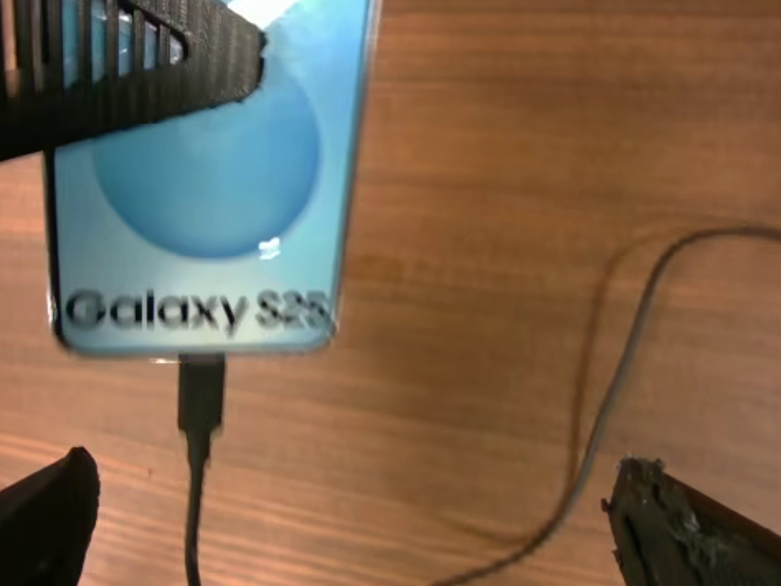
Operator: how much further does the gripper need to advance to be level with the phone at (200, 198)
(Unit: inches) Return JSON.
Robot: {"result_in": 2.1}
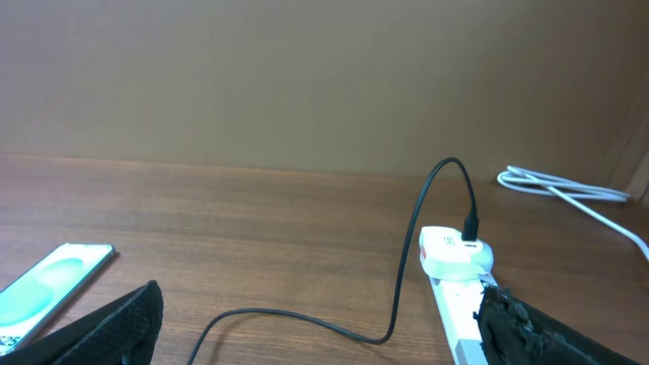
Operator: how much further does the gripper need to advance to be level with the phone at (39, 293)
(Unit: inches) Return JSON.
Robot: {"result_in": 6.9}
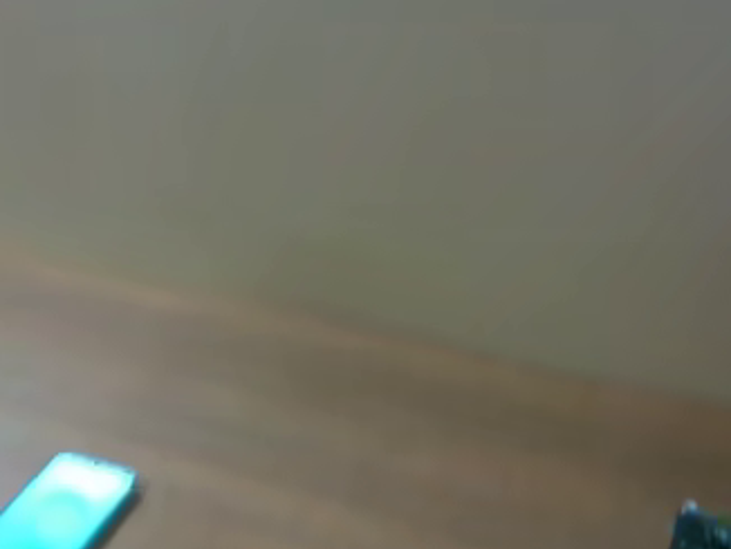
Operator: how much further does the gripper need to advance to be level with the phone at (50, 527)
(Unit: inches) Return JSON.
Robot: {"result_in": 11.3}
